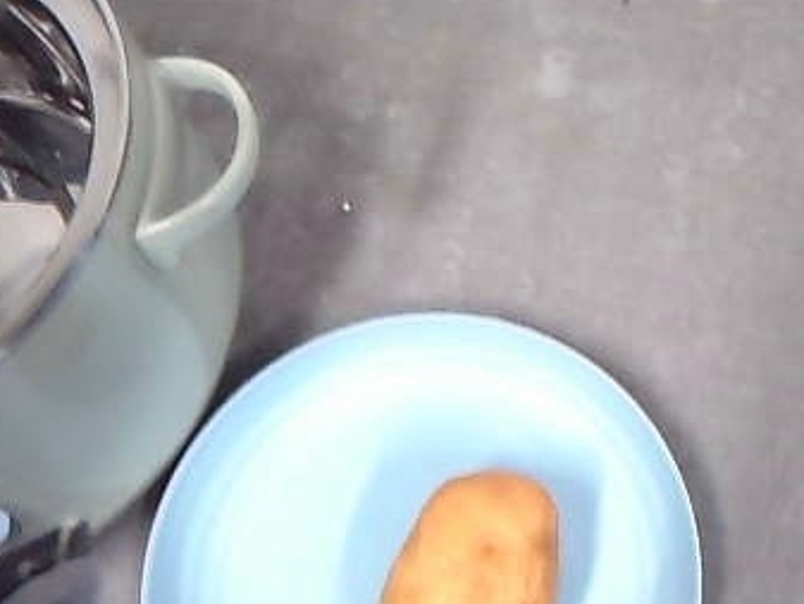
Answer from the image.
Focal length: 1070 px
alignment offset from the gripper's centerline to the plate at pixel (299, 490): 7.0 centimetres left; 13.4 centimetres down
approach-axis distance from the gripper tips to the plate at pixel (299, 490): 25.7 centimetres
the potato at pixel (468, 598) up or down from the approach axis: down
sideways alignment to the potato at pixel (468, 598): 0.3 centimetres left
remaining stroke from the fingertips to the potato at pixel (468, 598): 17.9 centimetres
